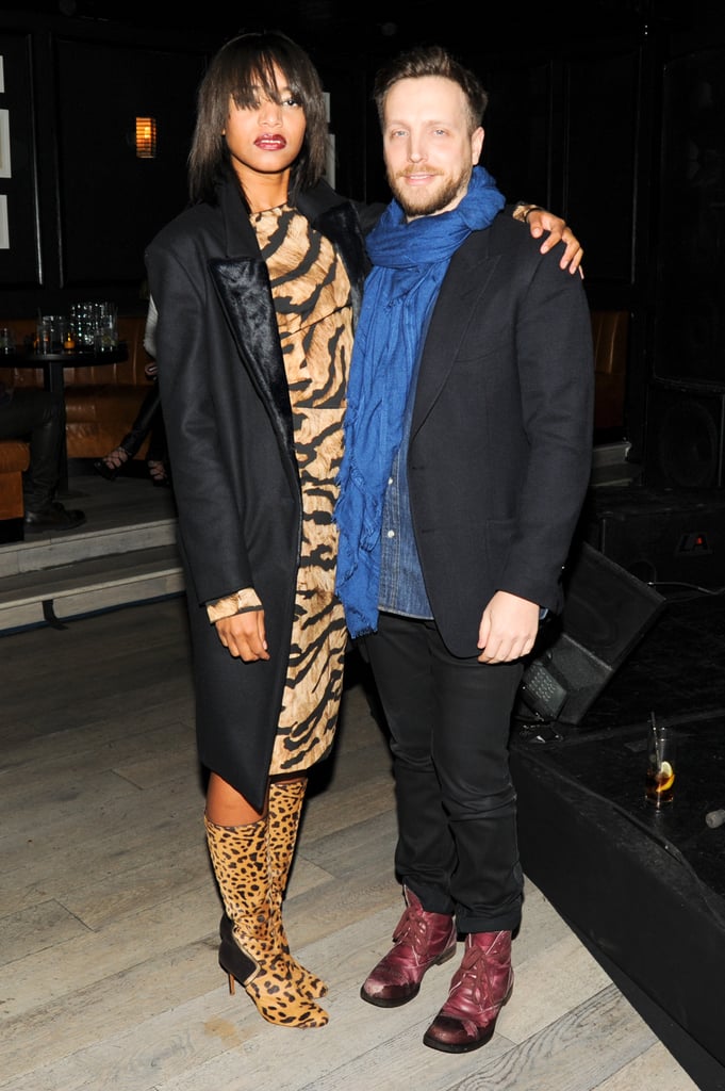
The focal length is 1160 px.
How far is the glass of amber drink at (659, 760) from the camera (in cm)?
252.7
